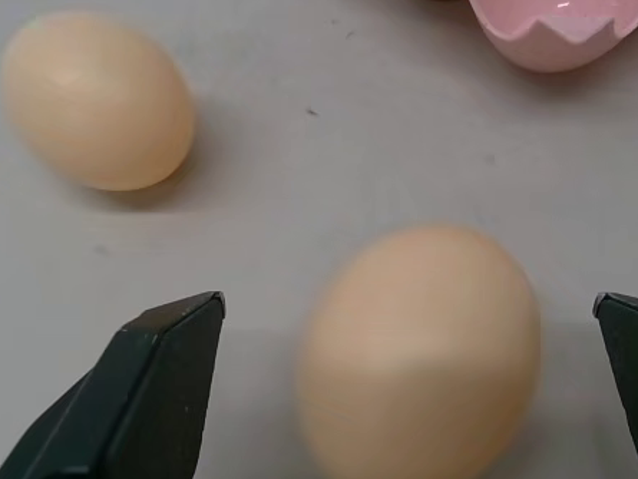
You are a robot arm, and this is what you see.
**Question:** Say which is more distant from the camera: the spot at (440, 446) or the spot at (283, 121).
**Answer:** spot at (283, 121)

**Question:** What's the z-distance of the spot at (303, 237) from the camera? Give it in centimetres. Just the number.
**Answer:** 13.2

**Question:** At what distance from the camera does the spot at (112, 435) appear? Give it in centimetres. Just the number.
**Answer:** 6.1

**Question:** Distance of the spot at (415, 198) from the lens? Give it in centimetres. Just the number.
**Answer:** 13.5

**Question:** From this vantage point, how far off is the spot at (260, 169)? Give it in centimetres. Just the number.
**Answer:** 14.6

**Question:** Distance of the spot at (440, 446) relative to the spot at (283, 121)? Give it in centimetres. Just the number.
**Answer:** 10.1

